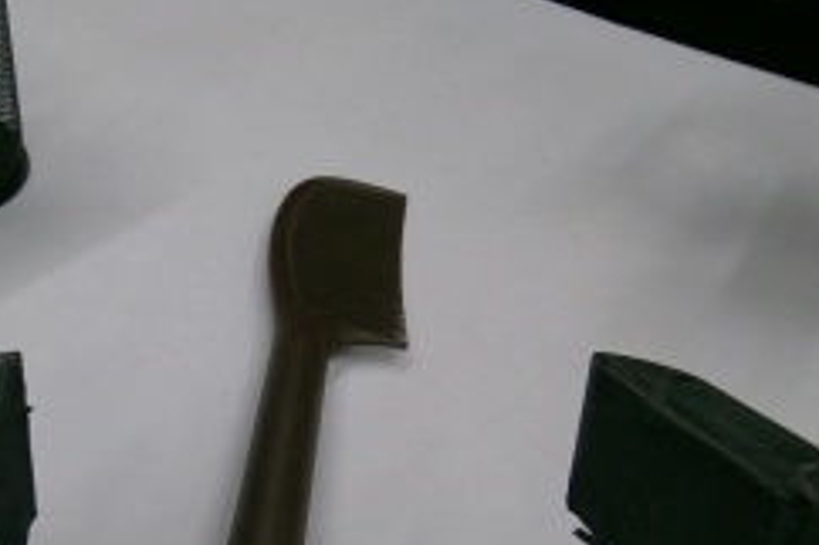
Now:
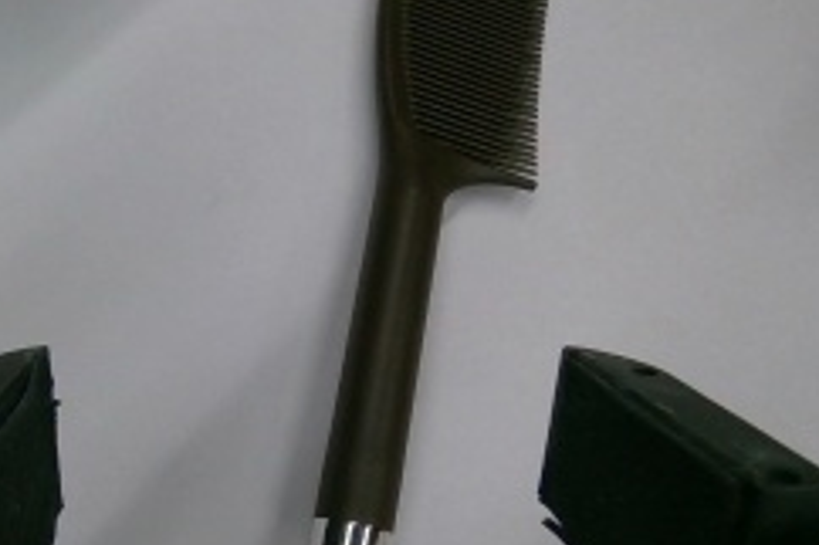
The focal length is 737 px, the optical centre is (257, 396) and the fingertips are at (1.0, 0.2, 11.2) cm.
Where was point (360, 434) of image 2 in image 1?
[261, 501]
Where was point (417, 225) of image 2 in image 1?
[307, 359]
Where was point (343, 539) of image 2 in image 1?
out of view
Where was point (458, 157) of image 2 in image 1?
[341, 323]
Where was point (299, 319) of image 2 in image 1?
[209, 445]
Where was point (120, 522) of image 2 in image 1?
out of view
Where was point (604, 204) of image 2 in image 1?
[472, 364]
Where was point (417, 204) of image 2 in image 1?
[307, 348]
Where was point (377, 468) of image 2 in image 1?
[279, 522]
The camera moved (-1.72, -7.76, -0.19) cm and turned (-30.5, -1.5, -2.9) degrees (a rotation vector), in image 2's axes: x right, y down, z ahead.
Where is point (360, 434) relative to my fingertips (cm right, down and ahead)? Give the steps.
Same point in image 1: (261, 501)
Lens distortion: small
With the camera's turn undone = (261, 501) rotated by (30.5, 1.5, 2.9) degrees = (287, 93)
Disparity in y = 93 − 434 = -341 px
Pixels from centre = 93 − 396 = -303 px
Depth = (focal length × move down − pixels from centre × move ahead) ÷ disparity = (737 × (-7.76) − (-303) × (-0.19)) ÷ (-341) = (-5719.12 − 57.57) ÷ (-341) = -5776.69 ÷ (-341) = 16.9 cm
Right of the camera = (x − centre x) × depth ÷ focal length = (360 − 257) × 16.9 ÷ 737 = 2.4 cm
Down from the camera = (y − centre y) × depth ÷ focal length = (434 − 396) × 16.9 ÷ 737 = 0.9 cm
From the fingertips = (right, down, depth) − fingertips = (2.4, 0.9, 16.9) − (1.0, 0.2, 11.2) = (1.4, 0.7, 5.7) cm
Is that point where the fingertips would close? no
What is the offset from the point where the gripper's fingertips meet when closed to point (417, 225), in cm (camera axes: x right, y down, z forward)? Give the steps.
Same point in image 1: (307, 359)
Lens distortion: small
With the camera's turn undone = (307, 359) rotated by (30.5, 1.5, 2.9) degrees = (352, -86)
Disparity in y = -86 − 225 = -311 px
Pixels from centre = -86 − 396 = -482 px
Depth = (focal length × move down − pixels from centre × move ahead) ÷ disparity = (737 × (-7.76) − (-482) × (-0.19)) ÷ (-311) = (-5719.12 − 91.58) ÷ (-311) = -5810.7 ÷ (-311) = 18.7 cm
Right of the camera = (x − centre x) × depth ÷ focal length = (417 − 257) × 18.7 ÷ 737 = 4.1 cm
Down from the camera = (y − centre y) × depth ÷ focal length = (225 − 396) × 18.7 ÷ 737 = -4.3 cm
From the fingertips = (right, down, depth) − fingertips = (4.1, -4.3, 18.7) − (1.0, 0.2, 11.2) = (3.1, -4.5, 7.5) cm
Is that point where the fingertips would close? no
